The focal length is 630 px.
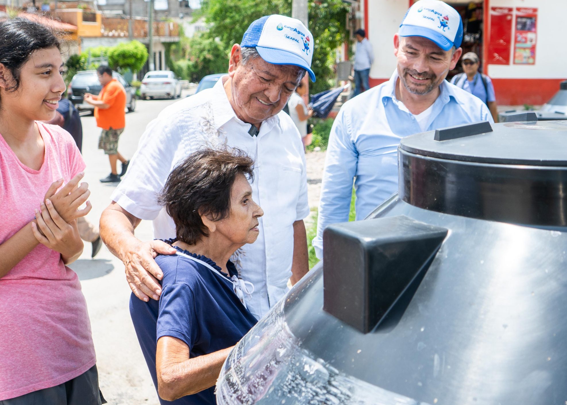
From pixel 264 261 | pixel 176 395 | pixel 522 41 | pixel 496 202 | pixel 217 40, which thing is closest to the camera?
pixel 496 202

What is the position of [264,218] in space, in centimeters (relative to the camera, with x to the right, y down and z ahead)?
(-6, 5, 218)

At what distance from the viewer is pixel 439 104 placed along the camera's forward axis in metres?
2.65

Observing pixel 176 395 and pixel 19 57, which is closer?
pixel 176 395

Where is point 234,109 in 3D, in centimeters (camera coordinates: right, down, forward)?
(-17, -33, 223)

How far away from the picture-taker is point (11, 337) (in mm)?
1914

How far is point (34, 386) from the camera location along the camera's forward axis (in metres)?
1.91

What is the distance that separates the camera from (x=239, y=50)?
224 centimetres

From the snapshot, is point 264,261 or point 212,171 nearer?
point 212,171

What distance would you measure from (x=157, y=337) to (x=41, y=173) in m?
0.83

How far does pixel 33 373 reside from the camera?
192 centimetres

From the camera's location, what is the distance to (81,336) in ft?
6.84

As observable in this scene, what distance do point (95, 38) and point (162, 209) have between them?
4413 cm

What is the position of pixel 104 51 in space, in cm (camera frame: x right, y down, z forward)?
(-1073, -908, 3792)

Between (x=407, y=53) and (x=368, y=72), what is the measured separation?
10711 mm

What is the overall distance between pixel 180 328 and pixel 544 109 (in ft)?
15.2

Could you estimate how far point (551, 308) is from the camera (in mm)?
759

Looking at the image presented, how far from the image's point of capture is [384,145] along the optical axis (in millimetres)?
2608

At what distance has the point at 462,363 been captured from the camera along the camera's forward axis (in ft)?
2.50

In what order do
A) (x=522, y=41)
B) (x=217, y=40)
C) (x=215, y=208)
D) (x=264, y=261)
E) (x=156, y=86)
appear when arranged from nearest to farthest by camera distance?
(x=215, y=208), (x=264, y=261), (x=522, y=41), (x=156, y=86), (x=217, y=40)

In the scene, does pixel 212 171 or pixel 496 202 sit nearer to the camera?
pixel 496 202

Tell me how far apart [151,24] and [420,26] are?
45.0 meters

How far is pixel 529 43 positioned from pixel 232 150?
13155 millimetres
